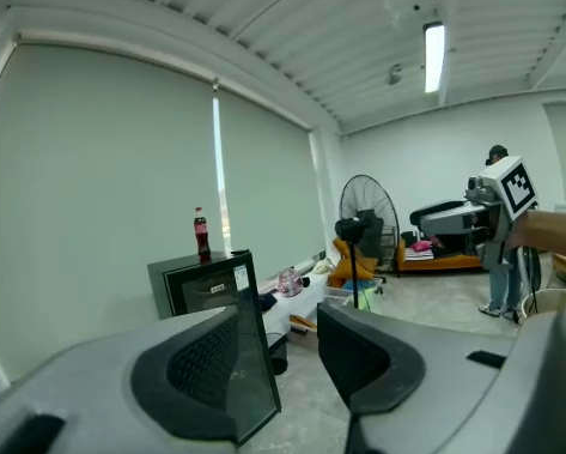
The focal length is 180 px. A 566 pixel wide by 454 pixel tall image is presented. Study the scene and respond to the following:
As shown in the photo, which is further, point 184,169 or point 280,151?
point 280,151

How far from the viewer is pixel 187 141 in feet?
3.931

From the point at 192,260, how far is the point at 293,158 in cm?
194.6

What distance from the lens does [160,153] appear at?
1047 mm

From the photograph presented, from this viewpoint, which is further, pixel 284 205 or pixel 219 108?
pixel 284 205

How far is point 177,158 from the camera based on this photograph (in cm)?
114.4

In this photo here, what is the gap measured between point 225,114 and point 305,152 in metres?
1.415

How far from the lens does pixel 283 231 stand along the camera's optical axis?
203.0cm

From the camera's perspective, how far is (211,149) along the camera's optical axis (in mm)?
1367

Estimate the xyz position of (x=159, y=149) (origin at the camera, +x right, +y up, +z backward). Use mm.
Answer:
(-855, 536, -1039)

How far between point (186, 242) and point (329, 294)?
1.708 meters

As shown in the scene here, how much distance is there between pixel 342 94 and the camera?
223.3 cm

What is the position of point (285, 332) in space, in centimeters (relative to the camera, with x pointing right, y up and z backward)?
(2.9, -99.1, -158.3)

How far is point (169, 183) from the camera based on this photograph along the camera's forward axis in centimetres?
110.0

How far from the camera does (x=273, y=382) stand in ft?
2.748

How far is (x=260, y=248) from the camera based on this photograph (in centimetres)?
174.1

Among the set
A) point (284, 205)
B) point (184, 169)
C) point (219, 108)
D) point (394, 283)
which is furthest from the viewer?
point (394, 283)

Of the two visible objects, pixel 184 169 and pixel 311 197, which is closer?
pixel 184 169

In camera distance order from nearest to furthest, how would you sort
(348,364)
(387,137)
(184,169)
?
(348,364)
(184,169)
(387,137)

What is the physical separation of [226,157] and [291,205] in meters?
0.987

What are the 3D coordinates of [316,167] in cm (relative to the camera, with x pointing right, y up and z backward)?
(53.5, 94.3, -275.4)

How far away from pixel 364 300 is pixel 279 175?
1.734 metres

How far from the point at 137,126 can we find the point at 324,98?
2.510 metres
